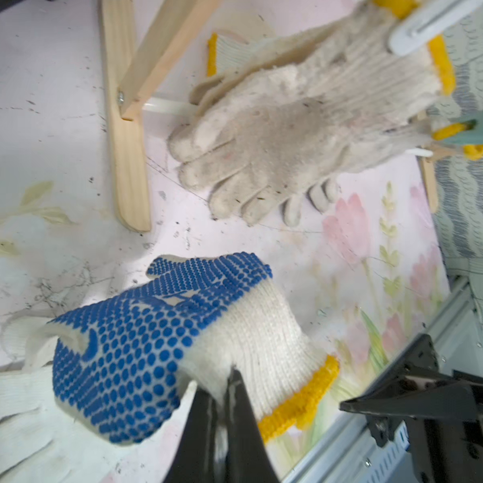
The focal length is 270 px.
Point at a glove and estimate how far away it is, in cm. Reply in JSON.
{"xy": [311, 119], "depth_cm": 20.2}
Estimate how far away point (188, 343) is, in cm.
8.7
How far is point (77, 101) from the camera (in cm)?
24.5
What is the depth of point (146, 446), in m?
0.249
